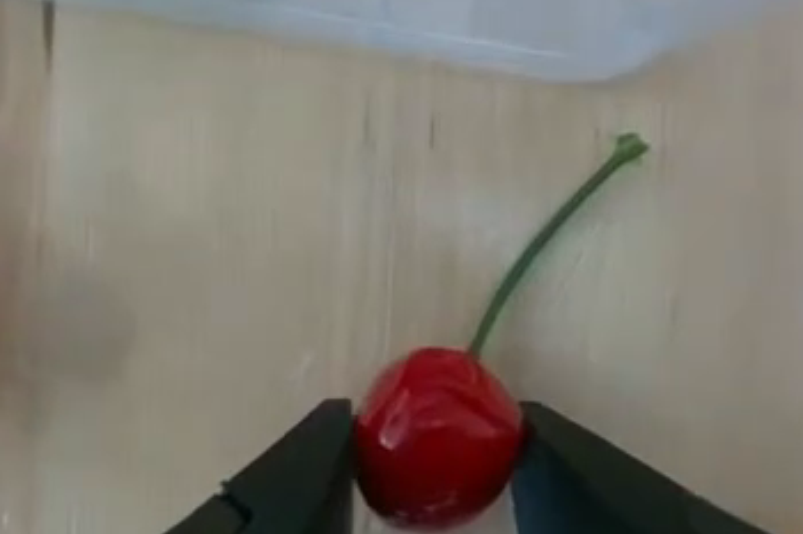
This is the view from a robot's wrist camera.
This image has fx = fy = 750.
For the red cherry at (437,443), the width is 2.2 cm.
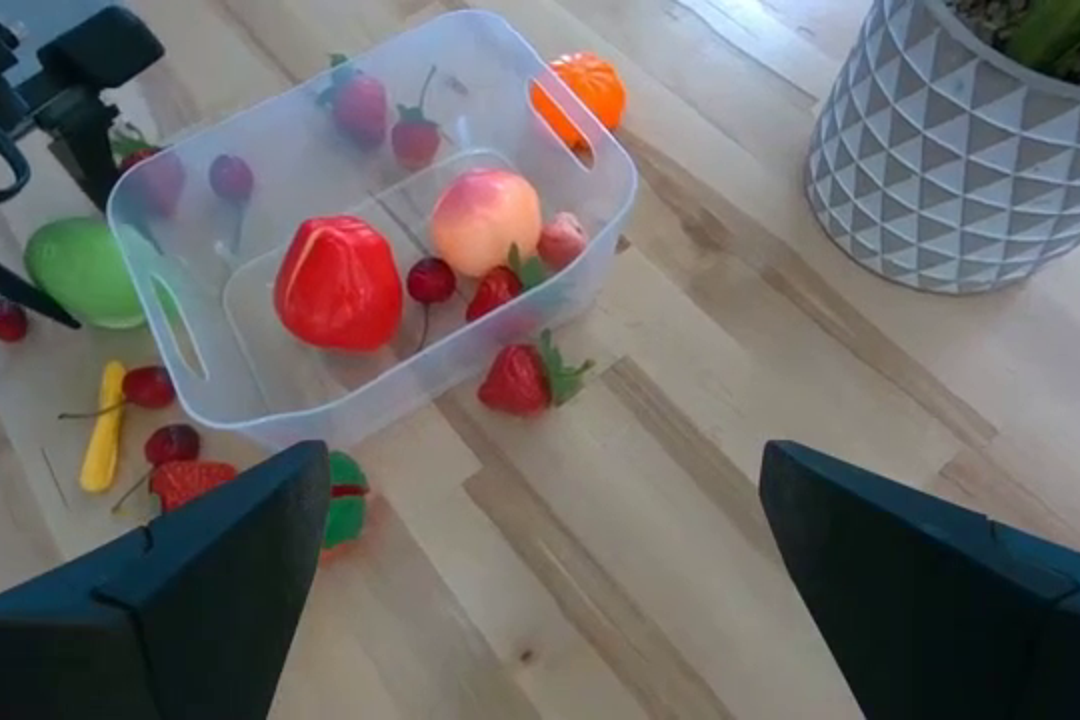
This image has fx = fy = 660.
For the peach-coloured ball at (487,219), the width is 5.5 cm.
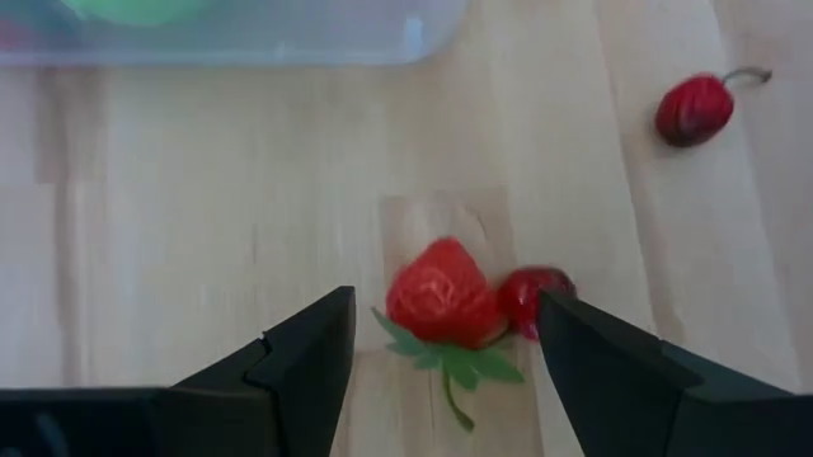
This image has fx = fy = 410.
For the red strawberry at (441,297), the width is 3.1 cm.
